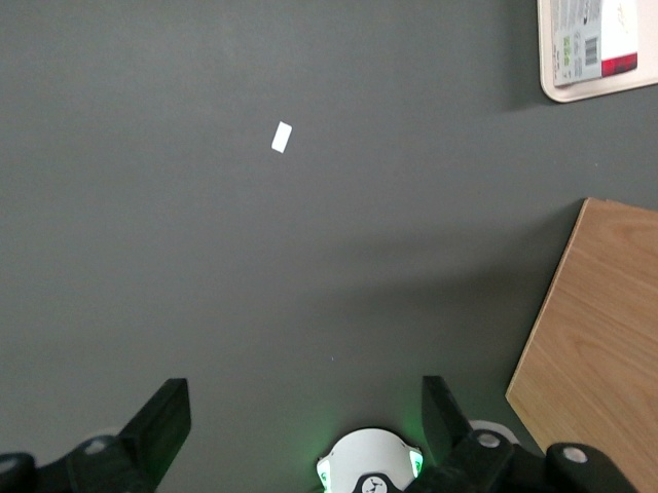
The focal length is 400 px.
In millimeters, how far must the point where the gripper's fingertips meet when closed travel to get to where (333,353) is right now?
499

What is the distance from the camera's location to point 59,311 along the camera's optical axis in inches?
24.24

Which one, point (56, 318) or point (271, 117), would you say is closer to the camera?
point (271, 117)

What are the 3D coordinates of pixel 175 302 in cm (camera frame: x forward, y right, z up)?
(61.6, -24.2, -7.8)

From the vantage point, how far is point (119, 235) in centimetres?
58.3

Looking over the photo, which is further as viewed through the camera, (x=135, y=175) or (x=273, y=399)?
(x=273, y=399)

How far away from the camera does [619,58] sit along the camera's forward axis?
49.0cm

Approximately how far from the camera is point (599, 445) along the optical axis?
1.541 feet

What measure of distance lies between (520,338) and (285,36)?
1.891ft

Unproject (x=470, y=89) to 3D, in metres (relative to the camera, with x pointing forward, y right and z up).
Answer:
(0.536, 0.187, 0.219)

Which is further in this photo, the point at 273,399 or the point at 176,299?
the point at 273,399

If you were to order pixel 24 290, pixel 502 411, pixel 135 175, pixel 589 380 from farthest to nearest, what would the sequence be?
pixel 502 411
pixel 24 290
pixel 135 175
pixel 589 380

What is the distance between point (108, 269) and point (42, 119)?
22.1 cm

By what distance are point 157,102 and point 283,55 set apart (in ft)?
0.586

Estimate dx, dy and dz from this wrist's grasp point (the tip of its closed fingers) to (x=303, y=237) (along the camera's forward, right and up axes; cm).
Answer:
(42.7, -2.9, 7.3)

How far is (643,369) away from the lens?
1.428ft

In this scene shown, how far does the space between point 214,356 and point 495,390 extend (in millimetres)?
476

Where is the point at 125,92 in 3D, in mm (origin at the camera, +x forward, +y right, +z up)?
(526, -273, 211)

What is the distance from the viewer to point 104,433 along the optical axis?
68.6cm

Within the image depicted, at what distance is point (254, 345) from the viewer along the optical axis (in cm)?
64.1

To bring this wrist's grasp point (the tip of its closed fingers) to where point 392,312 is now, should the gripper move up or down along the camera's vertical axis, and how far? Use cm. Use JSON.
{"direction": "down", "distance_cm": 4.4}

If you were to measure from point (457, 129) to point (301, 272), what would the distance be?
303 mm

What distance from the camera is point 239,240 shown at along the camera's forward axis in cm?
58.9

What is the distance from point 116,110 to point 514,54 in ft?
1.758

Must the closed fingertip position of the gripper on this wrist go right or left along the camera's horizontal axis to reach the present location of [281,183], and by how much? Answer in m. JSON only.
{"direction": "left", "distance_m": 0.060}

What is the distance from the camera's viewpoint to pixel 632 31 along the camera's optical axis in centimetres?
51.0

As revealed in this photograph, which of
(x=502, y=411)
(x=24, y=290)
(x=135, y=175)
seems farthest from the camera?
(x=502, y=411)
